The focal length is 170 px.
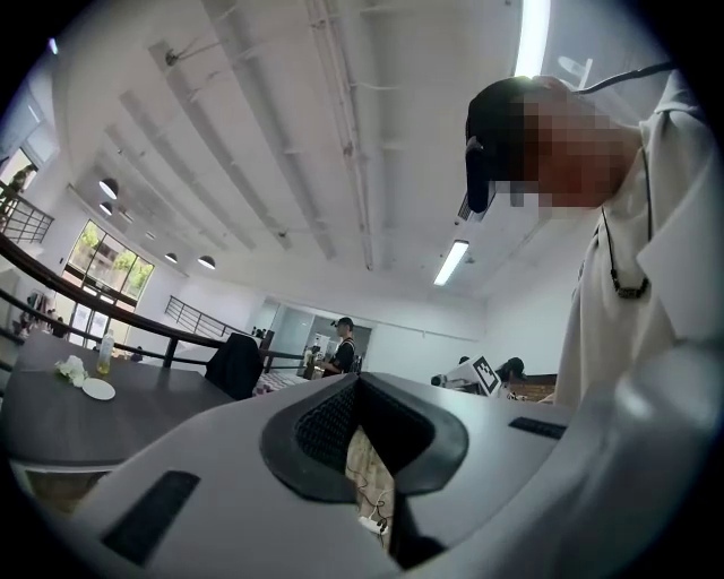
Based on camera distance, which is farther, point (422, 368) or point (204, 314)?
point (204, 314)

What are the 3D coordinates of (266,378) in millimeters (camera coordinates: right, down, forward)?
(-1083, 1044, 1736)

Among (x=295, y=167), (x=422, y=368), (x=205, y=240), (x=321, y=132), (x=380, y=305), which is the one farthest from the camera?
(x=205, y=240)

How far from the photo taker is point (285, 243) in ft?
15.14

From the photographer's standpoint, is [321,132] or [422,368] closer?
[321,132]

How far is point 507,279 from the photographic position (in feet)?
9.01

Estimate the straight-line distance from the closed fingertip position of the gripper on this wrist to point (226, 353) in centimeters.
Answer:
159.0

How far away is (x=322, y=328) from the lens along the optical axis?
5584 millimetres

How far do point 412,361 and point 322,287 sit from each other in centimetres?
277.4

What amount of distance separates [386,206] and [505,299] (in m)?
2.82

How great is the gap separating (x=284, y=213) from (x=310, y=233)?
0.77 m

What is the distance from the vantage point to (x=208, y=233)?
4450 mm

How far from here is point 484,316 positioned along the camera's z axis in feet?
11.10

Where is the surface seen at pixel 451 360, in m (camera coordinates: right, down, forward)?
(1.944, 1.482, 3.174)

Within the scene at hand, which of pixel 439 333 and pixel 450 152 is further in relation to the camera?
pixel 439 333

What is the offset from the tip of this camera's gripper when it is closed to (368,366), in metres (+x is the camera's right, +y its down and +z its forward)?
(0.194, 1.620, 3.385)

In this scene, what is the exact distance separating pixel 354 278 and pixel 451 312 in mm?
2465

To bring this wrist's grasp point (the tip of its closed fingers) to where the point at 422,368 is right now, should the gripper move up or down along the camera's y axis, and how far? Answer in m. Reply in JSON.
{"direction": "down", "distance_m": 1.579}

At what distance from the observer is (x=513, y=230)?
1924mm

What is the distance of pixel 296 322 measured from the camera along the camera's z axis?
18.670ft

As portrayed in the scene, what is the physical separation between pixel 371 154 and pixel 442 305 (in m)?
3.30

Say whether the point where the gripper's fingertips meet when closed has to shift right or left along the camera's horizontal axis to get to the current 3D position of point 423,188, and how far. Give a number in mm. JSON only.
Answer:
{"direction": "right", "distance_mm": 894}

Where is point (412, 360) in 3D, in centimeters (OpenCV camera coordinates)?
(112.2, 148.8, 335.5)

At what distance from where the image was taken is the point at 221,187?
9.692 feet

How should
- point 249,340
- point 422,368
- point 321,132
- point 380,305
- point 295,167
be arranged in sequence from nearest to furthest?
1. point 249,340
2. point 321,132
3. point 295,167
4. point 422,368
5. point 380,305

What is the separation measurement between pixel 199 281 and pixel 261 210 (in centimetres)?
420.8

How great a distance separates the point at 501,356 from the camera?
238.4 cm
